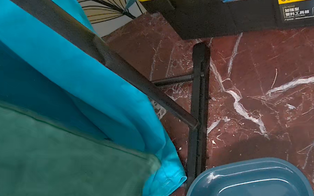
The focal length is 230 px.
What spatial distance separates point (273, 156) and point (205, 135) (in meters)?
0.12

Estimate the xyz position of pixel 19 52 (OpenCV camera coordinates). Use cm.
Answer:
(-13.6, -4.2, 28.5)

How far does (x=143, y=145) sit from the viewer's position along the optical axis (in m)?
0.41

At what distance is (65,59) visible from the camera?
1.008ft

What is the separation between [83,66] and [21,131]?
107mm

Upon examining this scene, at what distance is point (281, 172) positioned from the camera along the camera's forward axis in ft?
0.93

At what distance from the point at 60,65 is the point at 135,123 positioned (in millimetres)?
134

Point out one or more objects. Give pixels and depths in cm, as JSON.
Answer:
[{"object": "blue tray", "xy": [253, 168], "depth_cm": 28.7}]

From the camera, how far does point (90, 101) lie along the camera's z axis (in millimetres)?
353

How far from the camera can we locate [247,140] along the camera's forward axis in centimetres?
35.5

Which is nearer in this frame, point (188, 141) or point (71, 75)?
point (71, 75)

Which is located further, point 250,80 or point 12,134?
point 250,80

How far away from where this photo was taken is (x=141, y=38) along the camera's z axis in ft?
1.97

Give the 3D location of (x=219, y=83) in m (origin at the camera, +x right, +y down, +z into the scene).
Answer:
(0.117, -0.026, 0.427)

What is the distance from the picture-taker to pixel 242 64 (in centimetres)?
41.4

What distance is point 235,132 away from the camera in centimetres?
37.3

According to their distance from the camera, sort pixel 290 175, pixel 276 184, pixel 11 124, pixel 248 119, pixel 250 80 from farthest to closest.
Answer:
pixel 250 80 > pixel 248 119 > pixel 276 184 > pixel 290 175 > pixel 11 124

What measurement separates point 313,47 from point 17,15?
392mm
